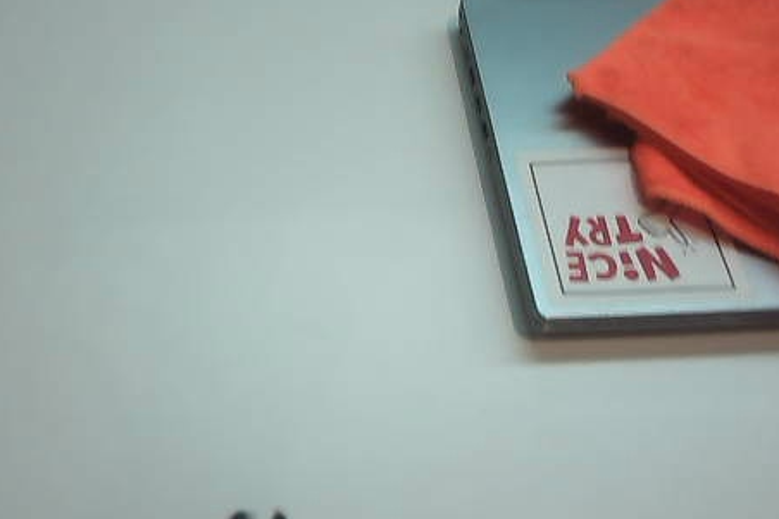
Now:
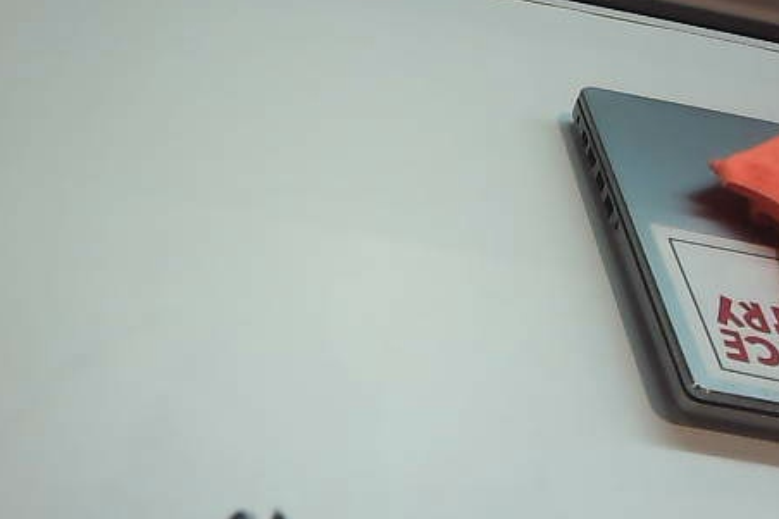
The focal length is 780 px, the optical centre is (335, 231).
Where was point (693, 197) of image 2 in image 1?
[557, 108]
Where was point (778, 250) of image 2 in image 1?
[629, 151]
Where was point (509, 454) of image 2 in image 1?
[396, 404]
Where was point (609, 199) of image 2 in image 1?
[485, 124]
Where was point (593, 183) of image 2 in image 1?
[475, 104]
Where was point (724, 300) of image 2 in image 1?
[574, 221]
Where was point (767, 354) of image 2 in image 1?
[606, 268]
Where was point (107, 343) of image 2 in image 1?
[69, 385]
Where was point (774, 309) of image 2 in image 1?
[618, 218]
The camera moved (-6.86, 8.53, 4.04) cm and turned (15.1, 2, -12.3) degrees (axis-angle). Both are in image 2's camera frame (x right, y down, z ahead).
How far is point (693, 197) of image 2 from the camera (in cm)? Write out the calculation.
Same point in image 1: (557, 108)
Lens distortion: small
With the camera's turn undone = (557, 108) rotated by (-15.1, -2, 12.3) degrees = (527, 360)
Disparity in x = 527 - 693 = -166 px
Pixels from centre = 527 - 335 = 192 px
Depth = (focal length * move right - pixels from centre * move ahead) / disparity = (780 * (-6.86) - 192 * 4.04) / (-166) = (-5350.8 - 775.68) / (-166) = -6126.48 / (-166) = 36.9 cm
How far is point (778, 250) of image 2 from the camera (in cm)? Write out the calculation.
Same point in image 1: (629, 151)
Lens distortion: small
With the camera's turn undone = (629, 151) rotated by (-15.1, -2, 12.3) degrees = (592, 419)
Disparity in x = 592 - 778 = -186 px
Pixels from centre = 592 - 335 = 257 px
Depth = (focal length * move right - pixels from centre * move ahead) / disparity = (780 * (-6.86) - 257 * 4.04) / (-186) = (-5350.8 - 1038.28) / (-186) = -6389.08 / (-186) = 34.3 cm
